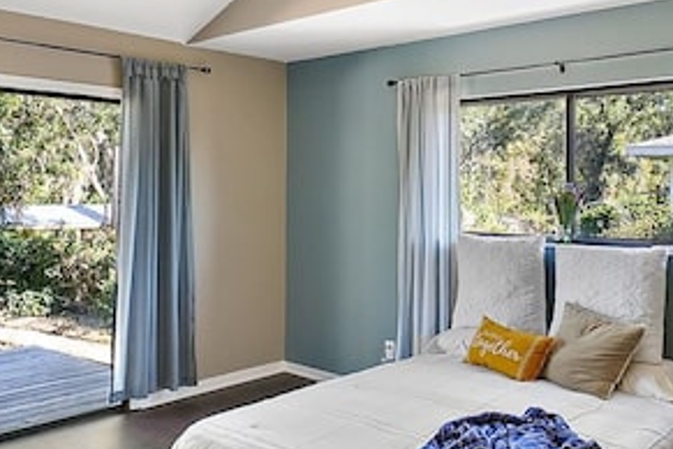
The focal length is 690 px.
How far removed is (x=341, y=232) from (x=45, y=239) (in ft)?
6.40

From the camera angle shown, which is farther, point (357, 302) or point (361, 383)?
point (357, 302)

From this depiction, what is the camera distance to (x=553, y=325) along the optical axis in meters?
3.60

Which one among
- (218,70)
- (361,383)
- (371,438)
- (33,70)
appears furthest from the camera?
(218,70)

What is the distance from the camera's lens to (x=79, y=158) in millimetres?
4542

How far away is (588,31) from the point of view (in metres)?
3.68

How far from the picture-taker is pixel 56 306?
458 centimetres

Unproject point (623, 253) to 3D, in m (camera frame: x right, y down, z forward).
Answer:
(1.48, 0.14, 3.44)

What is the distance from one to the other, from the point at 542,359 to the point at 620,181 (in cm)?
112

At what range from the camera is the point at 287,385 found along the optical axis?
5.15m

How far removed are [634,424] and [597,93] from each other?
1858 millimetres

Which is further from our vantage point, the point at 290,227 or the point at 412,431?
the point at 290,227

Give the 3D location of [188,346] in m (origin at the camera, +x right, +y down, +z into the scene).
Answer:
(-0.99, 0.80, 4.87)

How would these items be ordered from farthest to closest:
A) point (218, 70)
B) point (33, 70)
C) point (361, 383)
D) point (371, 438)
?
1. point (218, 70)
2. point (33, 70)
3. point (361, 383)
4. point (371, 438)

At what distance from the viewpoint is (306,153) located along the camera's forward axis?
5.35 m

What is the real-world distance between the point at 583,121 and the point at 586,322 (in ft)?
3.90

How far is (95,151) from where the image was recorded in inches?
181

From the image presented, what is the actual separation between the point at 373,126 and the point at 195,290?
5.51 feet

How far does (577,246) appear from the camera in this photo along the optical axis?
144 inches

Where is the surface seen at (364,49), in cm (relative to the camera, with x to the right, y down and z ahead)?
(21, -126, 484)

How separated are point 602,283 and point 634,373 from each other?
478mm

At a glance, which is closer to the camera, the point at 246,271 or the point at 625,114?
the point at 625,114

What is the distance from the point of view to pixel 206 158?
16.4 feet
